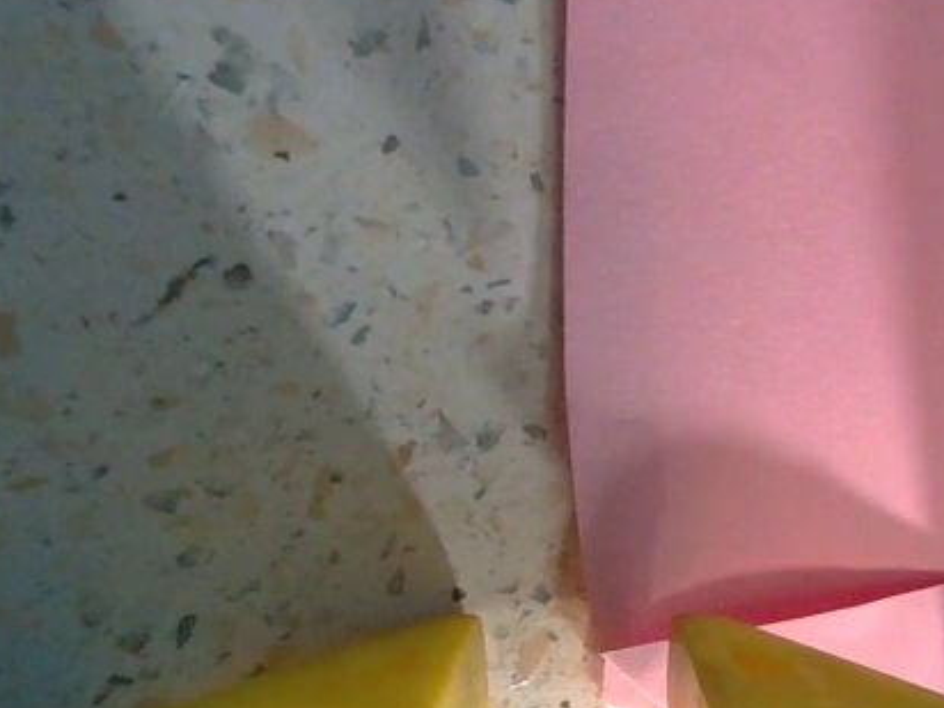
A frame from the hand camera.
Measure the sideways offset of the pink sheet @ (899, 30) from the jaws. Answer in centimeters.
right 3.5 cm

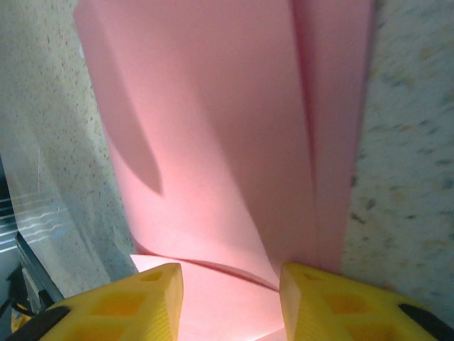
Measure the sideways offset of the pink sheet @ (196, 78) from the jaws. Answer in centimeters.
left 1.3 cm

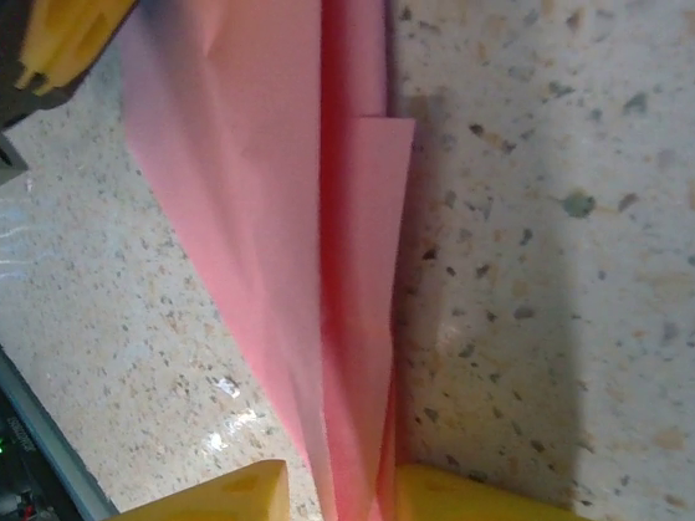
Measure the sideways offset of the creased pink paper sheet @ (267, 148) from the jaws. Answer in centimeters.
left 1.3 cm

